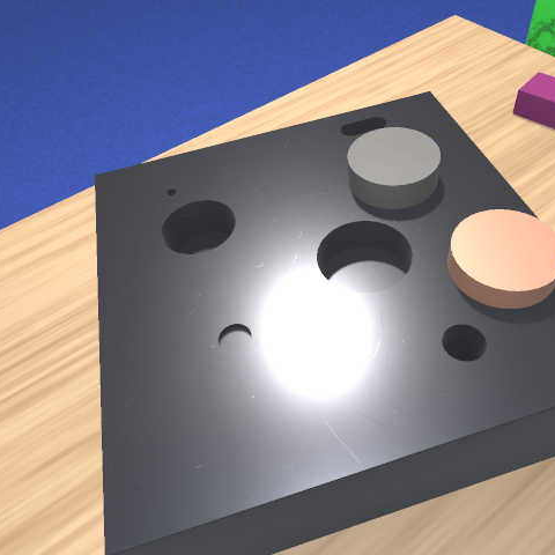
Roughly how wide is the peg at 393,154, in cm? 4.9
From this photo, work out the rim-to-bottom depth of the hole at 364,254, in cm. 2.0
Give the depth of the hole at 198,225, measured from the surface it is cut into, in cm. 2.5
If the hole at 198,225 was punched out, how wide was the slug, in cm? 4.0
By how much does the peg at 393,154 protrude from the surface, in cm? 1.6
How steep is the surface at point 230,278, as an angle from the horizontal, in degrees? 0
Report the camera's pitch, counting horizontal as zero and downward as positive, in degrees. 50
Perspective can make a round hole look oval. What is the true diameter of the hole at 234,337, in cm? 1.5
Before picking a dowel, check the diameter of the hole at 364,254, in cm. 4.6
